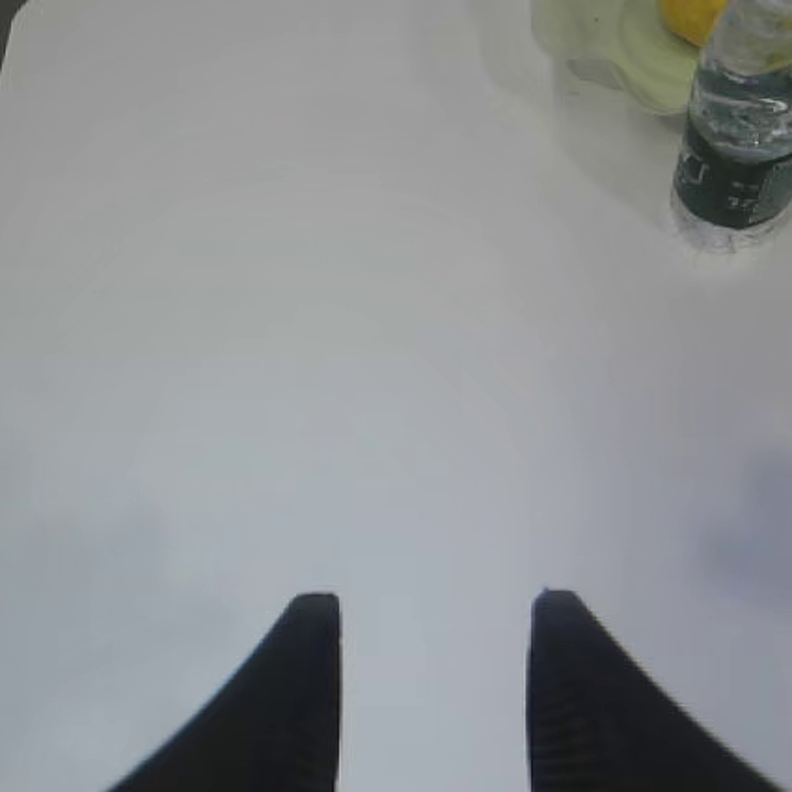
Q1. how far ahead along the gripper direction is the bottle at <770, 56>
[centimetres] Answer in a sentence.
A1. The fingertips would draw even with the bottle at <770, 56> after a forward move of 31.2 cm.

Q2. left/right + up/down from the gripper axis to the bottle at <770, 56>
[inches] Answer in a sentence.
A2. To center the bottle at <770, 56> on the tool axis, the gripper moves 5.6 in right and 2.9 in up.

